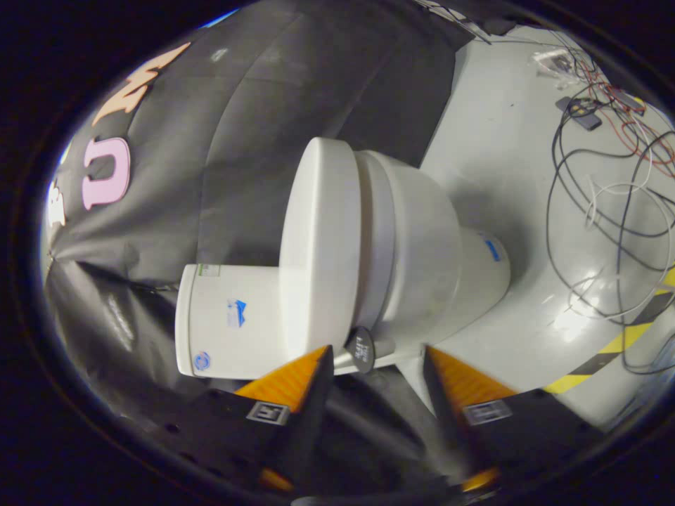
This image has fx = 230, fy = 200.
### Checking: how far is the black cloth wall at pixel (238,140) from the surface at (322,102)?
Approximately 0.27 m.

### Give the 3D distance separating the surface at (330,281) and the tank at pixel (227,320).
Approximately 0.46 m.

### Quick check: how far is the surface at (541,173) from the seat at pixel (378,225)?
Approximately 0.48 m.

